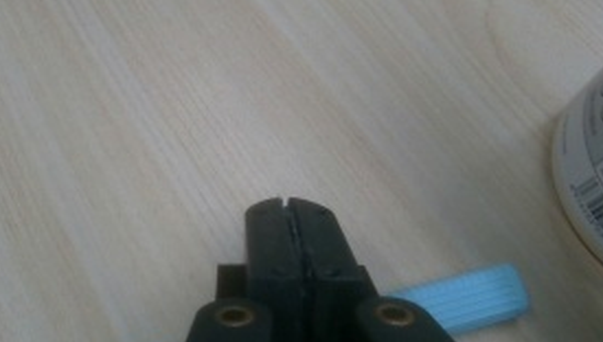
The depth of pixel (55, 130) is 12.5 centimeters.
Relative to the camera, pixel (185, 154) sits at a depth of 12.6 centimeters.
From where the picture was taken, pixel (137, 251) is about 11.2 centimeters away.
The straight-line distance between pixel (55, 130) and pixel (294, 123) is 6.6 centimeters.
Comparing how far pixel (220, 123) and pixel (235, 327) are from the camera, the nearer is pixel (235, 327).
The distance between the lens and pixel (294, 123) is 13.4 centimeters.
